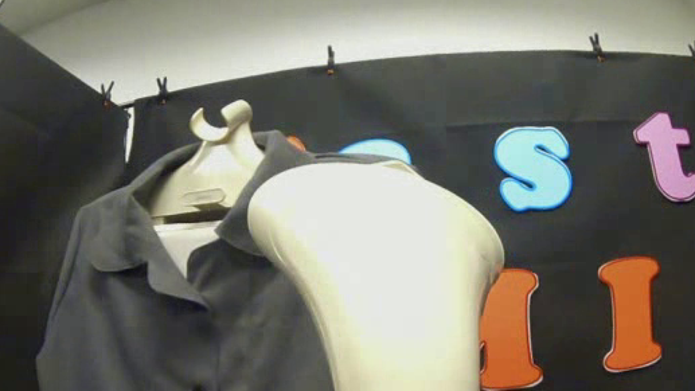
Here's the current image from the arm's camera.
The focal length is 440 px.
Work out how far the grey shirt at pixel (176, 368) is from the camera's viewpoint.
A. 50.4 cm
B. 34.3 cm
B.
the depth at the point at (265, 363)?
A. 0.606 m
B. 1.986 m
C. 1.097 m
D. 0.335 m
D.
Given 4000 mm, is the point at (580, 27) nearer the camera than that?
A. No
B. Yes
B.
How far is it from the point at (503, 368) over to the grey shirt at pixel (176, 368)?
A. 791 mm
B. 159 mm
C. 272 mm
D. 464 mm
A.
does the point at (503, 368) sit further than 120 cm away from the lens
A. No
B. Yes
A.
